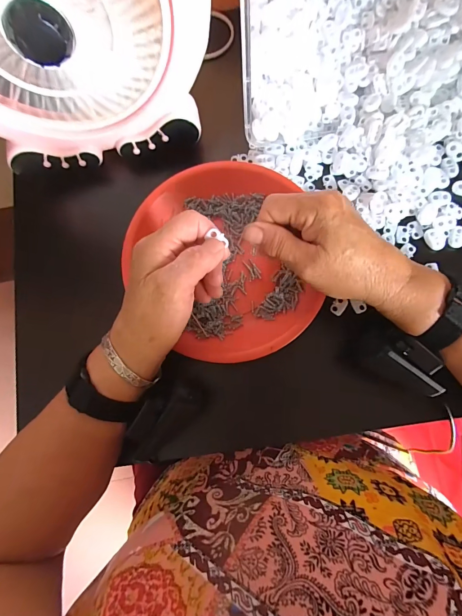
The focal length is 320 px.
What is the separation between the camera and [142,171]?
0.362m

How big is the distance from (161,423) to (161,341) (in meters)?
0.069

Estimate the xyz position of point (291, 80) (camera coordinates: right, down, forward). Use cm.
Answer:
(6.3, -23.4, 33.4)

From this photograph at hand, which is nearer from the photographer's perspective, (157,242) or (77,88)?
(157,242)

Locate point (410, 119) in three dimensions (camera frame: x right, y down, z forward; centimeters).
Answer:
(18.4, -19.2, 33.2)

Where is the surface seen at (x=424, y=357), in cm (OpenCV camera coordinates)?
(15.2, 3.9, 25.6)

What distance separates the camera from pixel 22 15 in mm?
214

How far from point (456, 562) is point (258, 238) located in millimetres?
244

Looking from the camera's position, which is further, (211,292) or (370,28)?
(370,28)

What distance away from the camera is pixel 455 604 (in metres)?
0.160

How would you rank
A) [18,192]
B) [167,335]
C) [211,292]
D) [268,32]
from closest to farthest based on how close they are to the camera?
[167,335] < [211,292] < [268,32] < [18,192]

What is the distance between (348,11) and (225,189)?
0.214 metres

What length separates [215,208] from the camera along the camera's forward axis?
340mm

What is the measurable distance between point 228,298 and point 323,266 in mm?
115

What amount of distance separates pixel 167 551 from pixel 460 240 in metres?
0.372

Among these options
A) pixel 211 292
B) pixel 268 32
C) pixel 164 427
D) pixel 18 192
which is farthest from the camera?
pixel 18 192

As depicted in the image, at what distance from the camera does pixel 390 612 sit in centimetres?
16.8

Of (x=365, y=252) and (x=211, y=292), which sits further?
(x=211, y=292)

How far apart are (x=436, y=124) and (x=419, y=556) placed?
1.235 feet

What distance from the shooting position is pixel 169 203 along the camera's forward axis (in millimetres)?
332

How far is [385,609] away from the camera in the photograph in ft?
0.556

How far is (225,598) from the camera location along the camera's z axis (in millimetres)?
192

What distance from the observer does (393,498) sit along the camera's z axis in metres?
0.225
